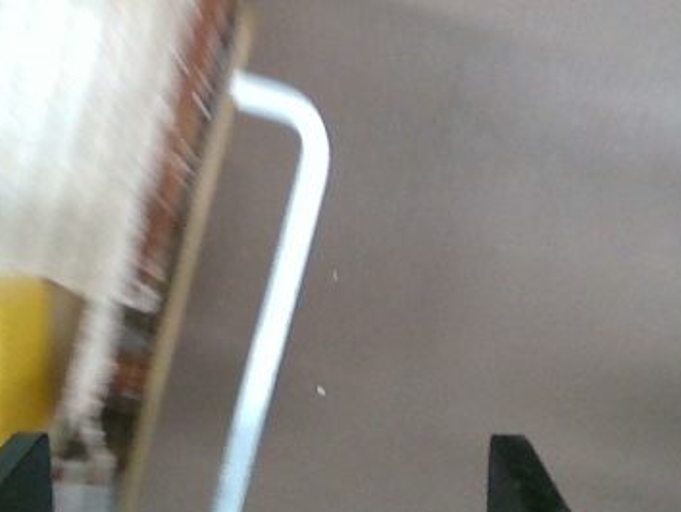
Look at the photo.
Between the spot at 206,137 and the spot at 479,237, the one lying at greater depth is the spot at 479,237.
Between the spot at 124,353 and the spot at 318,422, the one lying at greater depth is the spot at 318,422.
The spot at 354,156 is at a depth of 35 cm.
The estimated depth of the spot at 605,133 from the camera is 35 cm.
From the viewpoint of this photo, the spot at 533,301 is 36 cm away.
The real-world distance between the spot at 533,301 and the spot at 479,237 is approximately 4 cm.
The distance of the spot at 318,422 from the spot at 124,353 is about 20 cm.
